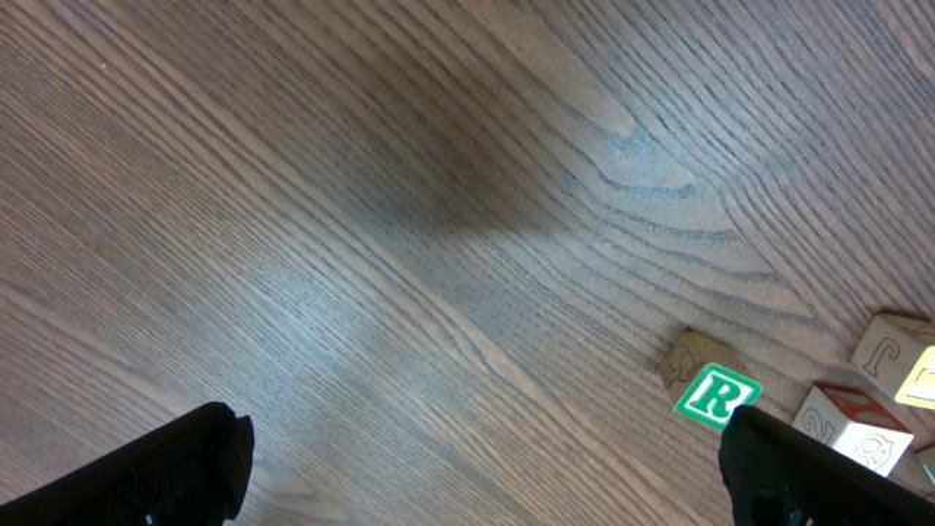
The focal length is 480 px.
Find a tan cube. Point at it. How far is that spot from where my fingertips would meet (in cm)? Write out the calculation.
Where the fingertips would meet: pixel (463, 432), depth ≈ 9.5 cm
Tan cube: pixel (894, 355), depth ≈ 21.1 cm
Ahead = object depth - fingertip depth = 21.1 - 9.5 = 11.6 cm
Right of the fingertips ≈ 19.2 cm
Down from the fingertips ≈ 0.7 cm
Distance = √(ahead² + right² + down²) = √(11.6² + 19.2² + 0.7²) = 22.4 cm
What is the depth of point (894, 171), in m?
0.202
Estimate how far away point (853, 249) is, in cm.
21.5
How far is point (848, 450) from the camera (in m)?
0.219
